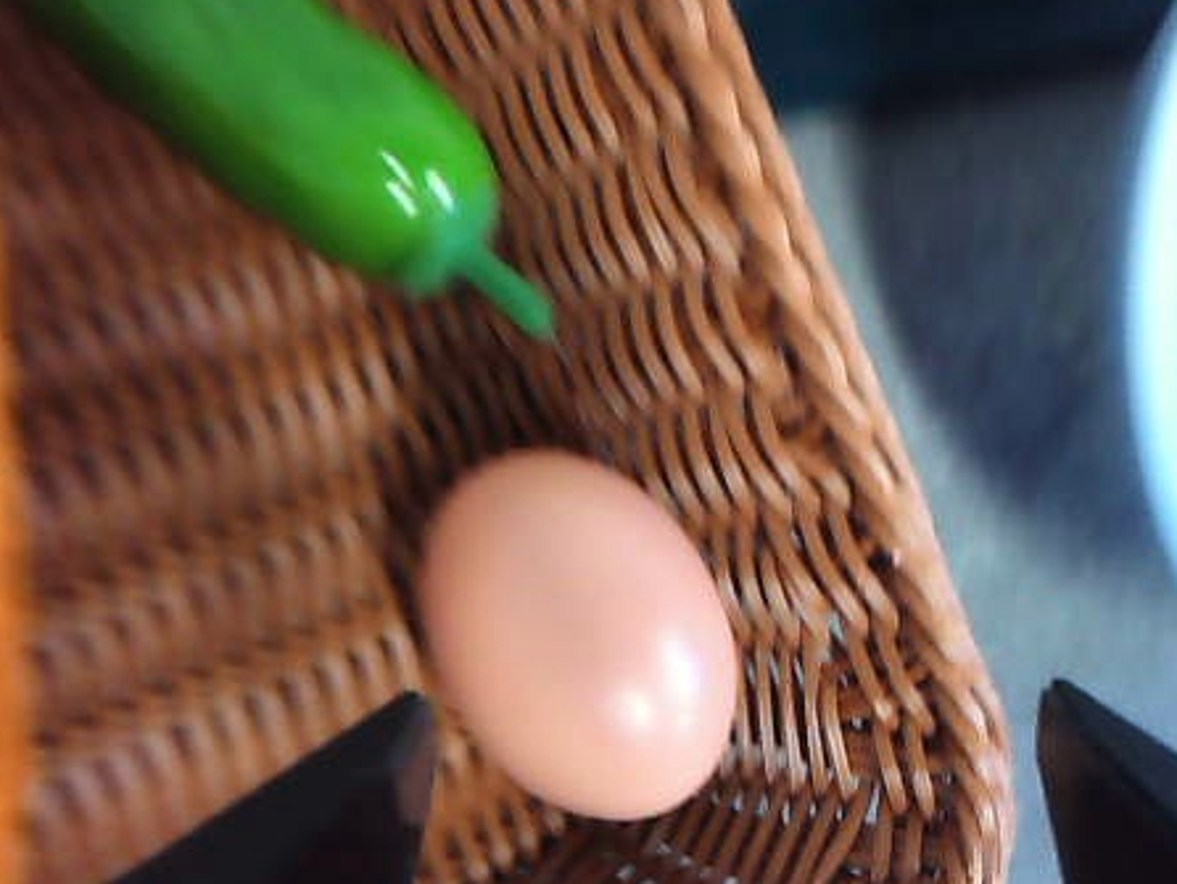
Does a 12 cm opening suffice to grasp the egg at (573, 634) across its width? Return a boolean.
true
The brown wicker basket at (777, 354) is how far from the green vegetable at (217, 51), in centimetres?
9.2 cm
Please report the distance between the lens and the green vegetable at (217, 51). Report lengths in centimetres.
17.0 cm
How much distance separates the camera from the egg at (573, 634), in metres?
0.176 m
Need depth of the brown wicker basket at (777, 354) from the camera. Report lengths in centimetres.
19.3 cm
